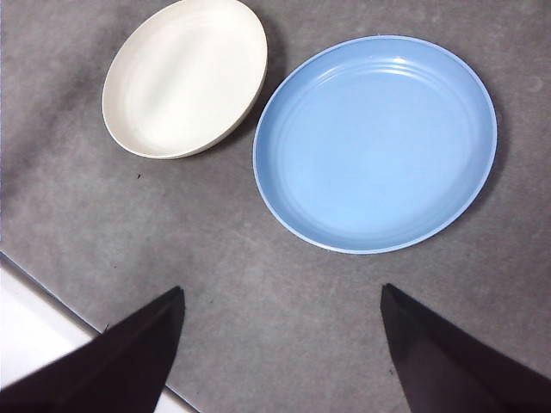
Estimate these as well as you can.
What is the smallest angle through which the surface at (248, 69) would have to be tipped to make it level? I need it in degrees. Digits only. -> 13
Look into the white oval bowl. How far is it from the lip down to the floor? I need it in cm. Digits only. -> 2.3
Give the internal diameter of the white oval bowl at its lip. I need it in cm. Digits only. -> 18.0
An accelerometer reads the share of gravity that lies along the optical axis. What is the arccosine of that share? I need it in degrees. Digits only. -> 26
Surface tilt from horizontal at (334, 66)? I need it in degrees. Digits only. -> 40
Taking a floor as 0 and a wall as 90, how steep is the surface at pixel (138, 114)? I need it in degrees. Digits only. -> 21
